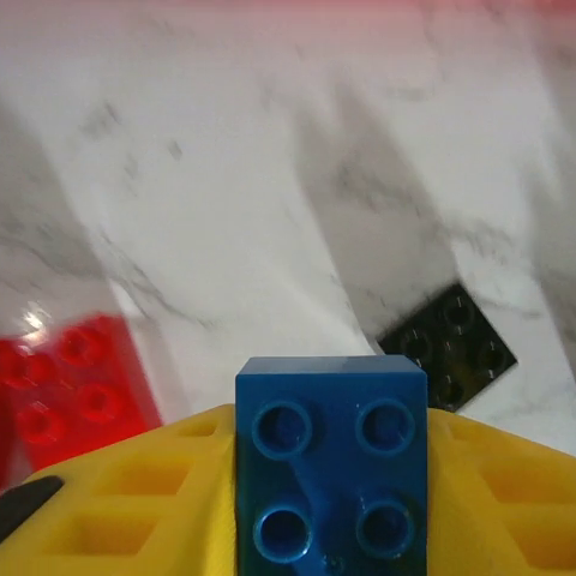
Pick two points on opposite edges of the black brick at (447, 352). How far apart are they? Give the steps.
True size ≈ 3.0 cm
Edge pixels: (416, 310), (478, 392)
Apparent size = √((478 − 416)² + (392 − 310)²) = 103 px
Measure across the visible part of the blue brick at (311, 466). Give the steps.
True size ≈ 3.1 cm
Edge pixels: (237, 466), (426, 466)
Apparent size = 426 − 237 = 189 px
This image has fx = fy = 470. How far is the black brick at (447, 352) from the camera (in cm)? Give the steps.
Distance = focal length × true size ÷ apparent size = 470 × 3.0 ÷ 103 = 13.7 cm
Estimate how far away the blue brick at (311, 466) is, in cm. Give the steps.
Distance = focal length × true size ÷ apparent size = 470 × 3.1 ÷ 189 = 7.7 cm
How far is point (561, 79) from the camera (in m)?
0.173
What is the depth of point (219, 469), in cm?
6.9
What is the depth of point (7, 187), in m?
0.152
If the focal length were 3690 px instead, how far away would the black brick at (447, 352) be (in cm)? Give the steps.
Distance = focal length × true size ÷ apparent size = 3690 × 3.0 ÷ 103 = 107.5 cm
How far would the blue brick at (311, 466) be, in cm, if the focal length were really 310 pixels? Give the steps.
Distance = focal length × true size ÷ apparent size = 310 × 3.1 ÷ 189 = 5.1 cm
